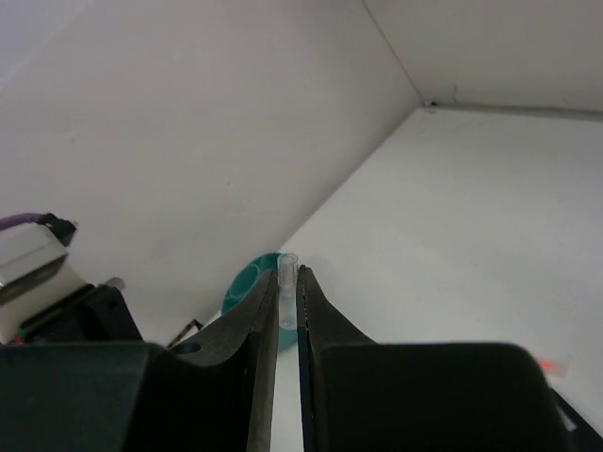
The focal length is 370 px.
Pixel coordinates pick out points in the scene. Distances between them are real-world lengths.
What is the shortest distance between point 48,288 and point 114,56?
0.535 metres

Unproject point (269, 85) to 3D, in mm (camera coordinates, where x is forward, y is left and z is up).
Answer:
(735, 66, 284)

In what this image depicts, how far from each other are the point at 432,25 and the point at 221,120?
0.421 m

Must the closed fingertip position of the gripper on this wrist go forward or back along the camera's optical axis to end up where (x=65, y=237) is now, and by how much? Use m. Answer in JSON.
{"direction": "forward", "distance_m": 0.080}

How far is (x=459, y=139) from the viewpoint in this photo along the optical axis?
2.221 feet

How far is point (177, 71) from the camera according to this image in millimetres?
668

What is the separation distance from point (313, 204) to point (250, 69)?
315 mm

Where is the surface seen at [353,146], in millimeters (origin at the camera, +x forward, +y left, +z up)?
(844, -114, 186)

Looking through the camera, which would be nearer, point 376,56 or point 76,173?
point 76,173

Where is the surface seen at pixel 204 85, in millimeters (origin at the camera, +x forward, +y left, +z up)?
(692, 184, 268)

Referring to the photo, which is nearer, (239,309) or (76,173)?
(239,309)

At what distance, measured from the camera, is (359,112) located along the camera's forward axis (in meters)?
0.822

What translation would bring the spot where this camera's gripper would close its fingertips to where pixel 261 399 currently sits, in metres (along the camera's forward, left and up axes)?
(-0.079, 0.003, -0.013)

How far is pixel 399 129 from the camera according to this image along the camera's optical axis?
832 millimetres

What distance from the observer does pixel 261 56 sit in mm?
712

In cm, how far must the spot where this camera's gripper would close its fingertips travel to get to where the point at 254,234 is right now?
68.3

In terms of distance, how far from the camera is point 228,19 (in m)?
0.671

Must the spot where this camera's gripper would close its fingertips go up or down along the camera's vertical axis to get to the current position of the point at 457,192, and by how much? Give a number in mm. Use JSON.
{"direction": "up", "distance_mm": 77}

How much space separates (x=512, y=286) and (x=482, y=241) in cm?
8.4

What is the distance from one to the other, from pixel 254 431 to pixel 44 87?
73.3 centimetres

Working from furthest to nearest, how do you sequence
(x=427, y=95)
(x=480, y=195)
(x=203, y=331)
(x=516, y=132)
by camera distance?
(x=427, y=95) > (x=516, y=132) > (x=480, y=195) > (x=203, y=331)

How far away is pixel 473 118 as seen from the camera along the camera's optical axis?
0.692m

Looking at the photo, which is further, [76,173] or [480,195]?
[76,173]

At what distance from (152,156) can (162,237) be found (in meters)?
0.164

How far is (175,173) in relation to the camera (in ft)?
2.374

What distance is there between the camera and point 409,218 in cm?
62.6

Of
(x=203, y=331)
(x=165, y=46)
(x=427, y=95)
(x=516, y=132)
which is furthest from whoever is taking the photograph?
(x=427, y=95)
